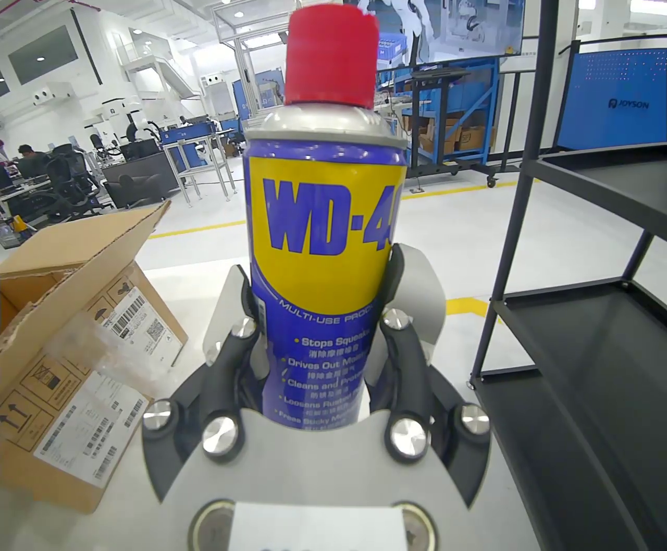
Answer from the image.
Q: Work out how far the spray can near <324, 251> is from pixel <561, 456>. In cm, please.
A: About 102.6 cm.
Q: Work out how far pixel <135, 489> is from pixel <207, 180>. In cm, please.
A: About 463.5 cm.
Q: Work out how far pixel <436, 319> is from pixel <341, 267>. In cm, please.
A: About 3.9 cm.
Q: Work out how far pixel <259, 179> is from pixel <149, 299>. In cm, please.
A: About 34.3 cm.
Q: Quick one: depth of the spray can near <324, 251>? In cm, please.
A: About 8.1 cm.
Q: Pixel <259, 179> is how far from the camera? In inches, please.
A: About 3.1 in.
